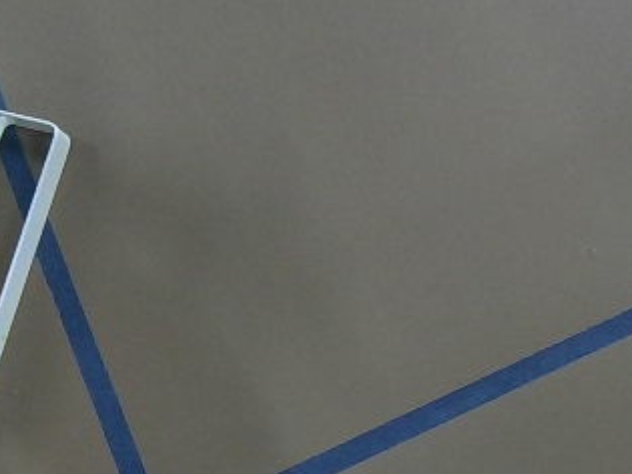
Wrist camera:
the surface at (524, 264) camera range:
37.9 cm
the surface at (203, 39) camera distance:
42.2 cm
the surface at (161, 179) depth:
40.8 cm
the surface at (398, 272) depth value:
38.5 cm
